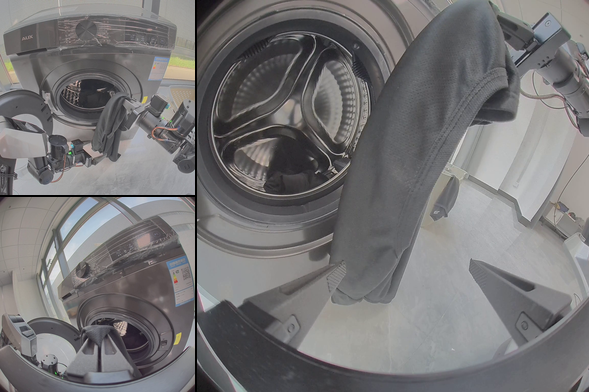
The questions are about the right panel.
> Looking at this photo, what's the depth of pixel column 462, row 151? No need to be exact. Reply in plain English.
184 cm from the camera.
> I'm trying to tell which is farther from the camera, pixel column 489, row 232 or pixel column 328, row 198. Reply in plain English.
Pixel column 489, row 232 is the more distant one.
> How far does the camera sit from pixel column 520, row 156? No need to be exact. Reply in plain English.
Looks like 156 cm.
